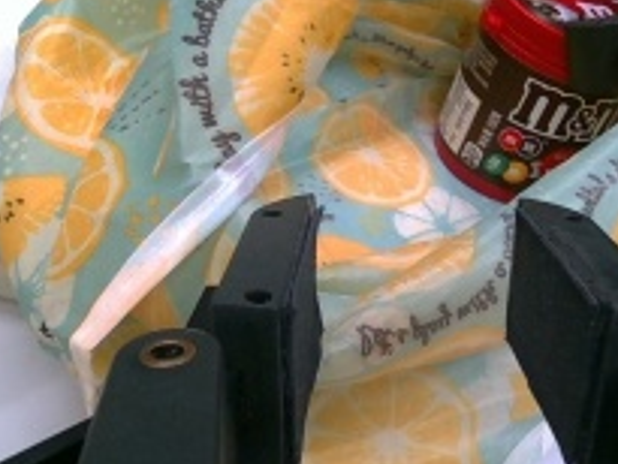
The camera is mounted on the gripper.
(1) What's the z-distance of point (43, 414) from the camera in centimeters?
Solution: The camera is 16.9 cm from point (43, 414).
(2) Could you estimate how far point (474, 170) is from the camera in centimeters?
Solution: 25.7 cm.
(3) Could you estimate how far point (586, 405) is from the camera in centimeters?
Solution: It's roughly 7.9 cm from the lens.
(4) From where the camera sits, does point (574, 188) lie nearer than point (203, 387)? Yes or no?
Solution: No.
